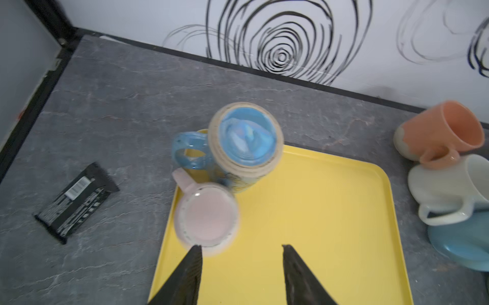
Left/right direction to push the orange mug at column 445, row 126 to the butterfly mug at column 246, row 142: left.
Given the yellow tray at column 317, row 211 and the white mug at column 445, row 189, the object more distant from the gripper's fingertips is the white mug.
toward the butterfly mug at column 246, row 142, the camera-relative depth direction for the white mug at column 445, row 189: closer
